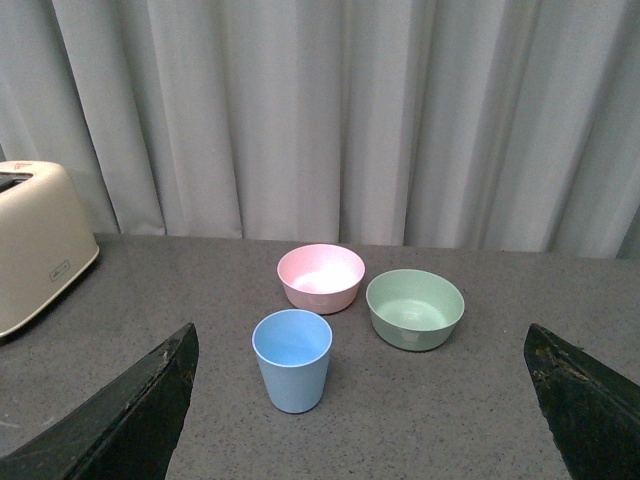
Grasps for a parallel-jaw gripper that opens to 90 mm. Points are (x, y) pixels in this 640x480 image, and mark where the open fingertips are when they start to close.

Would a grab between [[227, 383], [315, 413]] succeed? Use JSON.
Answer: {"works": false, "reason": "slips"}

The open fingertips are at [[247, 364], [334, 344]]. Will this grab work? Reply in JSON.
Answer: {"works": true}

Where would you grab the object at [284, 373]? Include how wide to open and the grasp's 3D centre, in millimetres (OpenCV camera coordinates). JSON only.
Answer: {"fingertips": [[248, 359], [338, 352]], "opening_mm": 90, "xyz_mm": [-27, 111, 396]}

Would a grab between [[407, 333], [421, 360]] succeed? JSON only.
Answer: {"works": true}

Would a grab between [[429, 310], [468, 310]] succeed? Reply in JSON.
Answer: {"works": true}

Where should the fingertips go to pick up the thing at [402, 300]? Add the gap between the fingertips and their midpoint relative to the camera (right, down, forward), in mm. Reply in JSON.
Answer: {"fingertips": [[351, 319], [388, 318]], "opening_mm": 47, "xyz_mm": [62, 93, 502]}

